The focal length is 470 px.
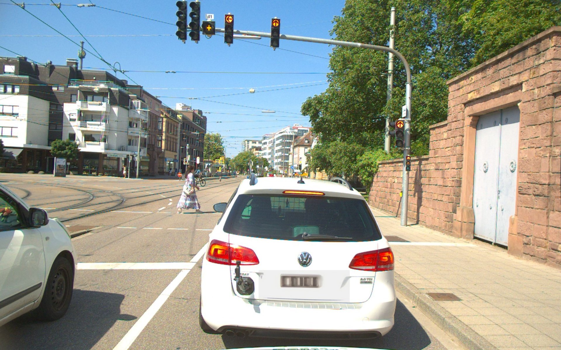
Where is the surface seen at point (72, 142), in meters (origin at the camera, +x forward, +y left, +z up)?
(65.41, 29.52, 3.97)

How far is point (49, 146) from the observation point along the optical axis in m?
69.8

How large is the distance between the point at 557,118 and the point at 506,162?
230 cm

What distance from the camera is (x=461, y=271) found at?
7.18 m

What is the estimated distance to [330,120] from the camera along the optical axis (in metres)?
29.7

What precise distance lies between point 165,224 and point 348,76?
1420cm

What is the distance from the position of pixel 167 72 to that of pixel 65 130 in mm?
56203

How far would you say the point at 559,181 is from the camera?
7.85 m

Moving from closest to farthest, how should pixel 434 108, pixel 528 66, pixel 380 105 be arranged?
pixel 528 66
pixel 434 108
pixel 380 105

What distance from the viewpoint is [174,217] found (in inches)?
586

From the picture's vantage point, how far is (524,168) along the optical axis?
29.0ft

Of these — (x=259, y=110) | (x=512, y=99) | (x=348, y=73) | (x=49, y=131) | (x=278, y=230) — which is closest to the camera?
(x=278, y=230)

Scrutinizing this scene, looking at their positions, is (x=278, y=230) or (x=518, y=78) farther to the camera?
(x=518, y=78)

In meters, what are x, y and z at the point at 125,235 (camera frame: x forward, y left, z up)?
(10.82, 3.66, -1.38)

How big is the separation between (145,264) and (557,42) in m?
7.72

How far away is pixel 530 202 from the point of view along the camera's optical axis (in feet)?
28.2

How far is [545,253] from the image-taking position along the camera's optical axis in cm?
808

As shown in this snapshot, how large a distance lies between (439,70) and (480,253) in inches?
653

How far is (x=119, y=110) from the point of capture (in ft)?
231

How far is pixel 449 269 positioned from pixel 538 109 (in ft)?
11.3

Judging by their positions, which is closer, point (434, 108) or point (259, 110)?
point (434, 108)

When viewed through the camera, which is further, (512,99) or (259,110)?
(259,110)

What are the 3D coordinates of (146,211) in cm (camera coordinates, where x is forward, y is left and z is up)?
(1692, 496, -136)
